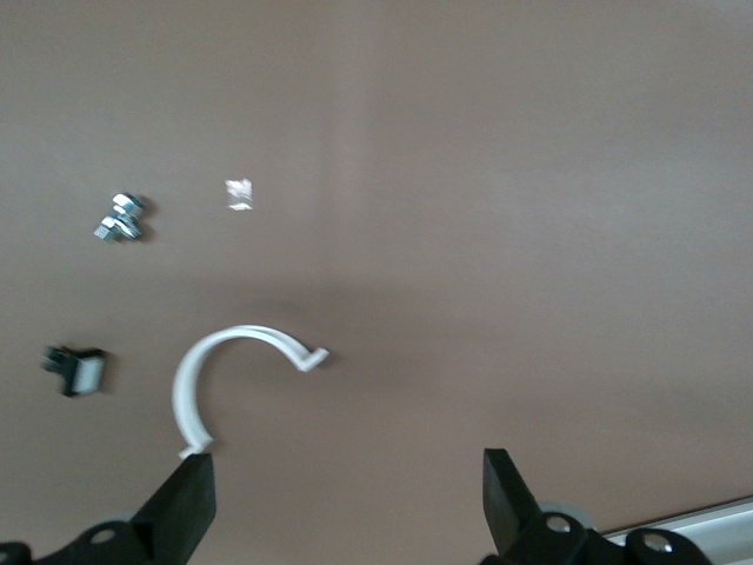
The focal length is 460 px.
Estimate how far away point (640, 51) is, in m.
0.427
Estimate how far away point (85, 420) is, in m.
0.529
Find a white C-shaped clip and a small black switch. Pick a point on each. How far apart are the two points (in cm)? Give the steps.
White C-shaped clip: pixel (187, 386), depth ≈ 49.7 cm
Small black switch: pixel (77, 370), depth ≈ 49.0 cm
Difference across the image ≈ 11.9 cm
Depth difference = 49.7 - 49.0 = 0.7 cm
Straight-line distance = √(difference across the image² + depth difference²) = √(11.9² + 0.7²) = 11.9 cm
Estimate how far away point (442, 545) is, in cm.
49.9
